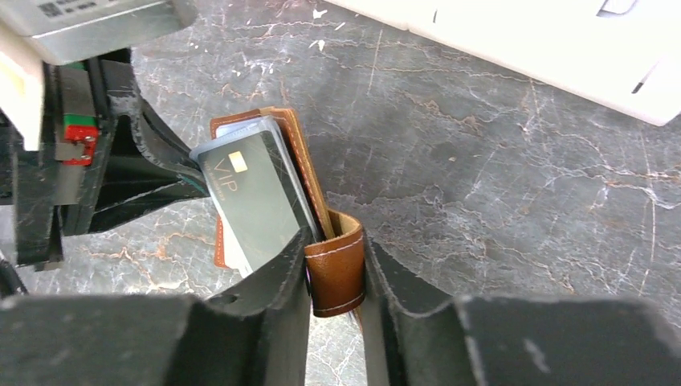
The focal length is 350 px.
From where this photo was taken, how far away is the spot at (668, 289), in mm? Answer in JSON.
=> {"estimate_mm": 143}
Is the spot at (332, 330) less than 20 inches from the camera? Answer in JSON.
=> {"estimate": true}
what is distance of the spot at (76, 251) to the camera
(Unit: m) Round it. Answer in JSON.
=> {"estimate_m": 0.32}
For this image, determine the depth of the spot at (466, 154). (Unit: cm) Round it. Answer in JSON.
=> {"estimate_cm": 19}
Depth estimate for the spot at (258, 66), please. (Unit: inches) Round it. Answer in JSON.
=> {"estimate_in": 10}
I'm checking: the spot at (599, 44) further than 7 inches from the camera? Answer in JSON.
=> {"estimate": false}
